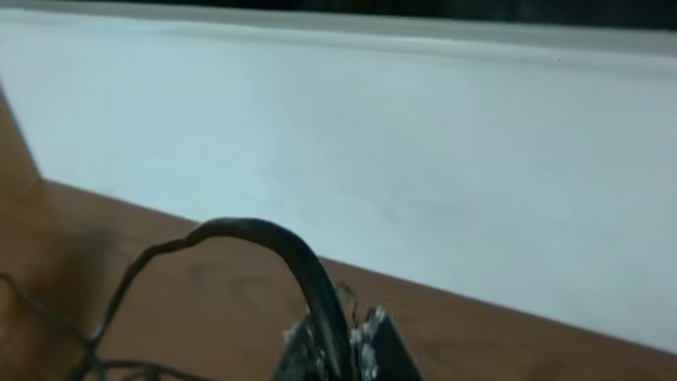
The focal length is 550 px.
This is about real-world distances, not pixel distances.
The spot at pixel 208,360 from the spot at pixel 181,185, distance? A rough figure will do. 338 mm
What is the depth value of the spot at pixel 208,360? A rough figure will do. 732 mm
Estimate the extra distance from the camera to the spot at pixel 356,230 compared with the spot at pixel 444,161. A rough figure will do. 142 mm
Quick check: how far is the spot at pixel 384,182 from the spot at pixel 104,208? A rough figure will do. 610 mm
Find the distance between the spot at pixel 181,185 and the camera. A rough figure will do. 954 mm
